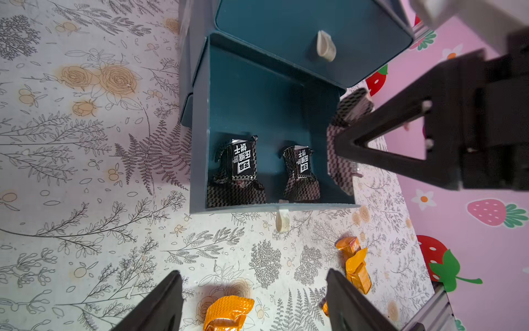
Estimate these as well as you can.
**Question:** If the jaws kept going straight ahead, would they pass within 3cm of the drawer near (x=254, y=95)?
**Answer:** No

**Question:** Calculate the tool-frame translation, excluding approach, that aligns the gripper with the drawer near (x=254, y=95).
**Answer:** 0.4cm to the left / 6.2cm up

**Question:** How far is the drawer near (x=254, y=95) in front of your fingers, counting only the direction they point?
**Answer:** 19.0cm

